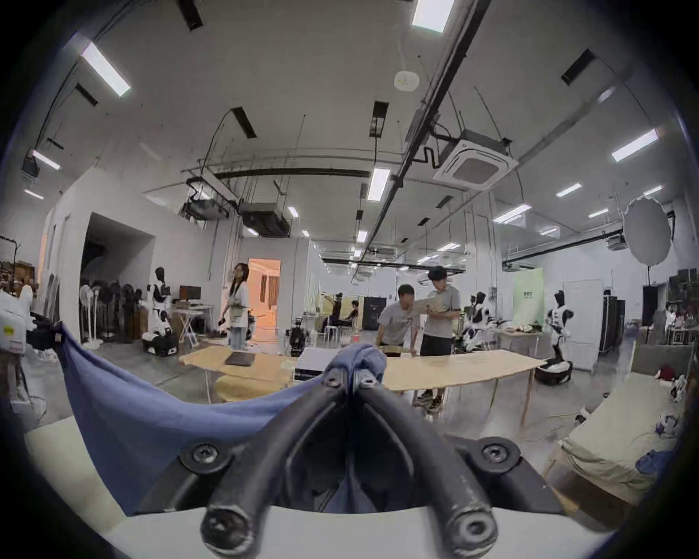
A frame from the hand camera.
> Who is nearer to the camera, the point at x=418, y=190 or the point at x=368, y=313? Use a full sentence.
The point at x=418, y=190 and the point at x=368, y=313 differ in depth, and the closer of them is the point at x=418, y=190.
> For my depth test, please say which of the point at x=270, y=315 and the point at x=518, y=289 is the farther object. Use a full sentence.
Of the point at x=270, y=315 and the point at x=518, y=289, the one with the larger depth is the point at x=270, y=315.
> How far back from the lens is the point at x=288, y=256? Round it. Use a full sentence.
Looking through the camera, the point at x=288, y=256 is about 6.3 m away.
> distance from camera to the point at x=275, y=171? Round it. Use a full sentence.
Looking through the camera, the point at x=275, y=171 is about 3.6 m away.
